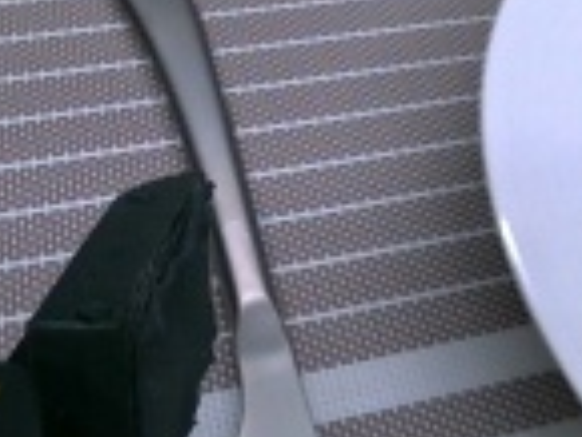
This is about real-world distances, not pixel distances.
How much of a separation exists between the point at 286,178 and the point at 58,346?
0.137 m

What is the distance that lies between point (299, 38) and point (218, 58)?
0.073ft

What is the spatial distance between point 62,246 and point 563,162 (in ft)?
0.362

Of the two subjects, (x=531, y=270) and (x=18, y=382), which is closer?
(x=18, y=382)

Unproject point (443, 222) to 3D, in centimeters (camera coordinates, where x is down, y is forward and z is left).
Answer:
(0.1, 20.6, -3.6)

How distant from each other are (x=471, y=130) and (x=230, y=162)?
0.063m

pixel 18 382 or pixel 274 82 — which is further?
pixel 274 82

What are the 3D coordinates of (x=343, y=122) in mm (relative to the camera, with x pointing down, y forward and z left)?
(-24, 218, -13)

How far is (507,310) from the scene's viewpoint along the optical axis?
196mm

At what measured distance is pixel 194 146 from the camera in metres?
0.207

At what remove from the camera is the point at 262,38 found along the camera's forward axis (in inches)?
9.04

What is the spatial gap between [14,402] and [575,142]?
144 millimetres

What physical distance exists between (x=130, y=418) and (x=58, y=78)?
0.517 ft

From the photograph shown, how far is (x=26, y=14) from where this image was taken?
0.227m

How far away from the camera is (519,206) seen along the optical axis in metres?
0.169

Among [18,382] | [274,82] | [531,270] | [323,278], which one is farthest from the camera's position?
[274,82]

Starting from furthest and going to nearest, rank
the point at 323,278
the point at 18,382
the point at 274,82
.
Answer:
1. the point at 274,82
2. the point at 323,278
3. the point at 18,382

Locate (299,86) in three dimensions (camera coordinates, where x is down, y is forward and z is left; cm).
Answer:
(-3.4, 22.3, -0.2)

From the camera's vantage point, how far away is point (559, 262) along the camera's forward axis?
16.5cm

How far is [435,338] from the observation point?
191 millimetres

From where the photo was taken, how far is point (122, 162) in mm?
208

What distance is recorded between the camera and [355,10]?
0.777 feet
